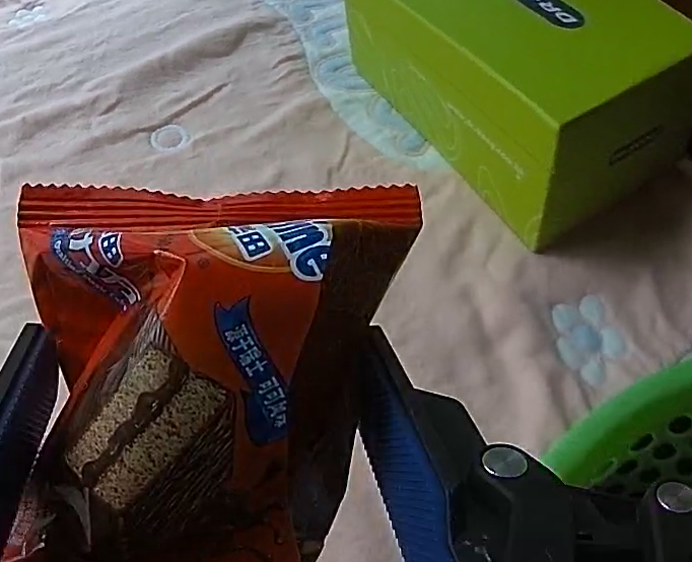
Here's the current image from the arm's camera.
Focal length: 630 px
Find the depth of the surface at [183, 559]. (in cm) That's 9.0 cm.
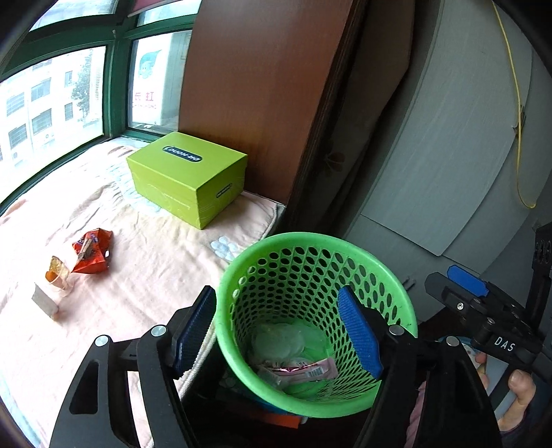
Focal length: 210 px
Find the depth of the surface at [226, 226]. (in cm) That's 36.6 cm.
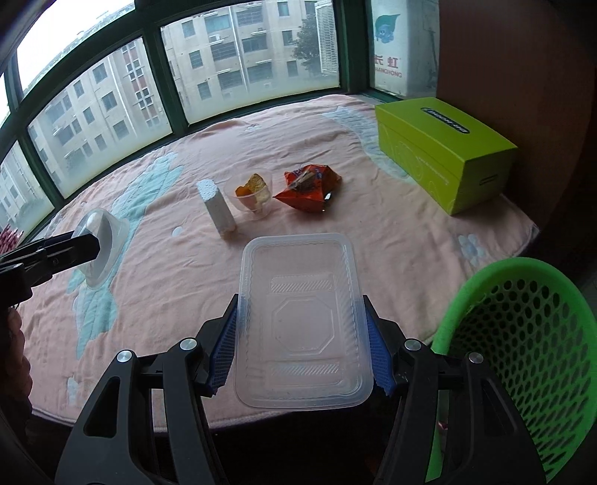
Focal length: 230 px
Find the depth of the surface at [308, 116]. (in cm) That's 54.7 cm.
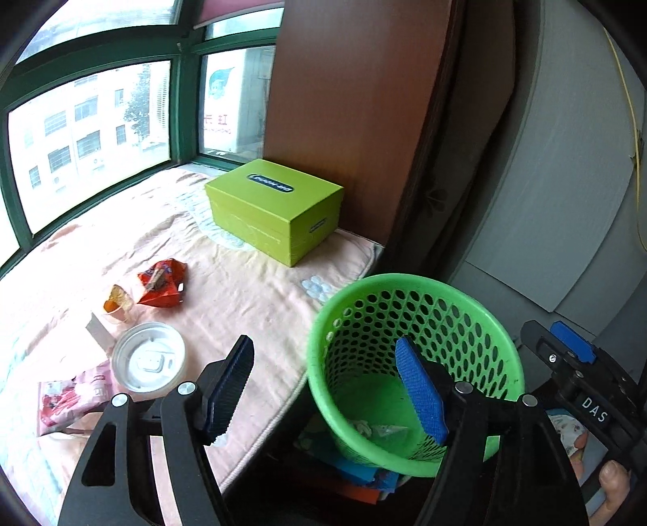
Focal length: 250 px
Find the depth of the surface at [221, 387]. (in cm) That's 7.5 cm.
